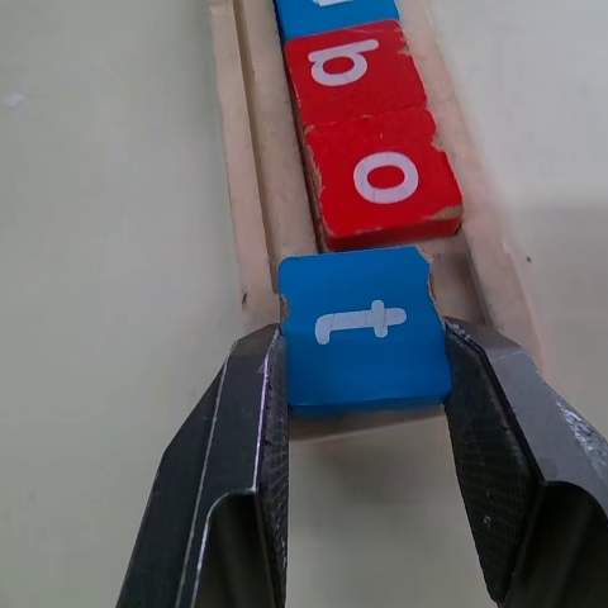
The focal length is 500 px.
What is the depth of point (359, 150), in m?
0.11
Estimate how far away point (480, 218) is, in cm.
11.4
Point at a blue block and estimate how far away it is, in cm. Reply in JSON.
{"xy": [361, 326], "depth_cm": 9.5}
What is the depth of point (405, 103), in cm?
11.8
